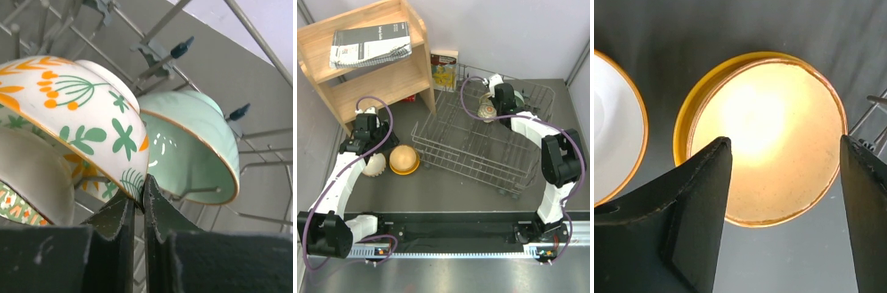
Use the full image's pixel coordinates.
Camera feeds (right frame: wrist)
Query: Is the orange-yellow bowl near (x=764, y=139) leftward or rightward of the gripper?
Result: left
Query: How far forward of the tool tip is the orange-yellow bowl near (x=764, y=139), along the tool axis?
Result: roughly 76 mm
